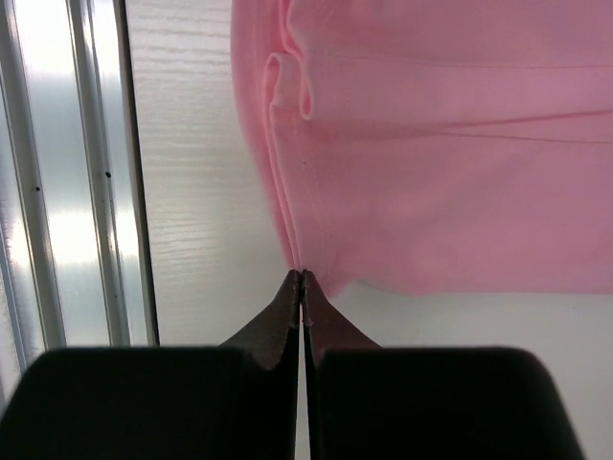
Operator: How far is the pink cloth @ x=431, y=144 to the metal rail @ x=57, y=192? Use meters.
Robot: 0.176 m.
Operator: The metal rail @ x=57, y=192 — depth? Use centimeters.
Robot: 16.7 cm.
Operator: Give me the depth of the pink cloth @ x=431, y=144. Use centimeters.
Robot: 18.3 cm.
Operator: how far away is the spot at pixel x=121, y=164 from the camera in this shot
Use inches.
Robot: 6.7 in.
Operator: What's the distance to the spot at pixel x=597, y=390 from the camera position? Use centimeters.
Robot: 24.2 cm.
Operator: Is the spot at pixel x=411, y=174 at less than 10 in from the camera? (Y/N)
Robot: Y.
